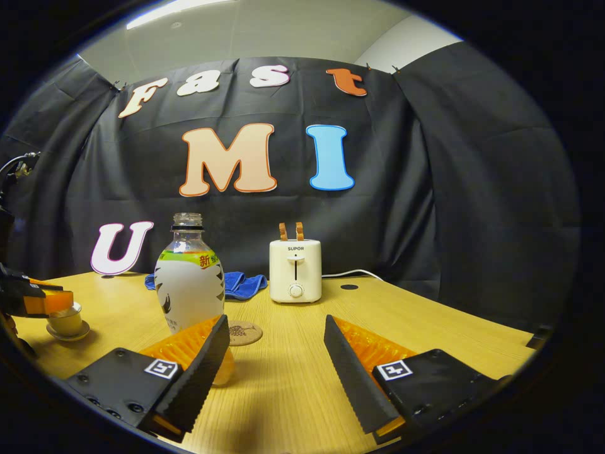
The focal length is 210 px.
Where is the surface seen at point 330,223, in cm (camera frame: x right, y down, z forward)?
(10.5, -1.5, 74.1)

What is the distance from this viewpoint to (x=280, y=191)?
2.389 feet

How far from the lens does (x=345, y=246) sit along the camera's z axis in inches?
29.36

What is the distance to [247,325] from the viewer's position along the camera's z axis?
12.69 inches

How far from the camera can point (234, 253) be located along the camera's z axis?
0.718m

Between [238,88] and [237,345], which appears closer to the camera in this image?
[237,345]

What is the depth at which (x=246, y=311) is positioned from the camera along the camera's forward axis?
0.399 m

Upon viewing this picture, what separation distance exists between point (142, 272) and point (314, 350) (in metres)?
0.862

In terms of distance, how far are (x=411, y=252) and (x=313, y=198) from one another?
50.3 centimetres

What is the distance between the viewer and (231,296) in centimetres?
46.6

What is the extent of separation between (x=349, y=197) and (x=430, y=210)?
1.322 ft

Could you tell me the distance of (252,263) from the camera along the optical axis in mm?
720

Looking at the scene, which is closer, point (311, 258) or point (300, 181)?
point (311, 258)

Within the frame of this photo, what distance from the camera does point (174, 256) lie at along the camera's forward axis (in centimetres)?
13.4

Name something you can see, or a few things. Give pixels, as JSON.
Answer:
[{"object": "water bottle", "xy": [190, 278]}]

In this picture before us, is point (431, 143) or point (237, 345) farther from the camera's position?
point (431, 143)

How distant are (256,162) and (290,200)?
20.8 cm

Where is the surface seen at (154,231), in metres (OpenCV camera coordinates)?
(-0.647, 0.020, 0.700)
